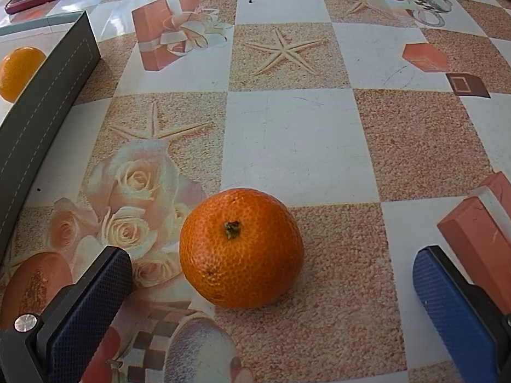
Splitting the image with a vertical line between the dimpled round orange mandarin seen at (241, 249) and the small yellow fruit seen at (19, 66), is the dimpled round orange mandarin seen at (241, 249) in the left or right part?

Right.

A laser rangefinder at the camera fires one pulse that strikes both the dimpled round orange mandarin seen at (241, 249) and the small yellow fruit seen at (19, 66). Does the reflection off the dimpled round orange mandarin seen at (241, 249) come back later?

No.

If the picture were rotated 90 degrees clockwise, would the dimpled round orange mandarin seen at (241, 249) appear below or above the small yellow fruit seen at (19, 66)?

Below.

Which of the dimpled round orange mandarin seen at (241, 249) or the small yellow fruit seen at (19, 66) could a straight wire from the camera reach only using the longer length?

The small yellow fruit.

